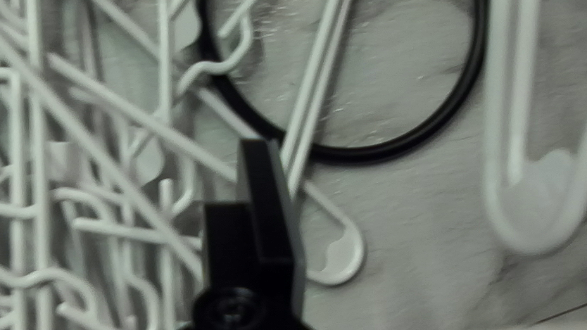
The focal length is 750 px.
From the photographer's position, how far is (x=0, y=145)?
32.2 cm

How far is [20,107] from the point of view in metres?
0.316

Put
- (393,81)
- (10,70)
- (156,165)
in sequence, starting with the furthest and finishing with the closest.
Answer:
(393,81)
(156,165)
(10,70)

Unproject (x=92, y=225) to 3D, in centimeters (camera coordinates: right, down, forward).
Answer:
(-9.0, 2.7, 32.5)

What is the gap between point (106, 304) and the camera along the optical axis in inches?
13.32

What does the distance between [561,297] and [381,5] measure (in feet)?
0.599

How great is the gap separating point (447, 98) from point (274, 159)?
0.281 metres

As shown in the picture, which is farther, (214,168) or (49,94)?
(214,168)

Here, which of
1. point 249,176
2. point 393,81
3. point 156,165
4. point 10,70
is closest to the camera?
point 249,176

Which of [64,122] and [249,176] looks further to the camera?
[64,122]

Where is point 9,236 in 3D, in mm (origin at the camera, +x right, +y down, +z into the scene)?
(-127, 32, 318)

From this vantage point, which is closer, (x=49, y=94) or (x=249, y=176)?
(x=249, y=176)

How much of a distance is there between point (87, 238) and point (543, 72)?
0.841 ft

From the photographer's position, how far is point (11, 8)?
12.94 inches

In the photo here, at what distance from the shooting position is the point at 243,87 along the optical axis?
37.0 cm

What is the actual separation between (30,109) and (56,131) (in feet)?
0.057

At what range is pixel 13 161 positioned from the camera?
12.50 inches

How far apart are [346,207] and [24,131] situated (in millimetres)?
164

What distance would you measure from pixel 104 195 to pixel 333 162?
0.384 ft

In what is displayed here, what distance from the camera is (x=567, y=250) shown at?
0.428 meters

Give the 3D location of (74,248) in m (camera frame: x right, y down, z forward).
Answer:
(-0.101, 0.038, 0.332)

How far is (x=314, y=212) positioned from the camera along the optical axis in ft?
1.248

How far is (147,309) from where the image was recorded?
0.348 m
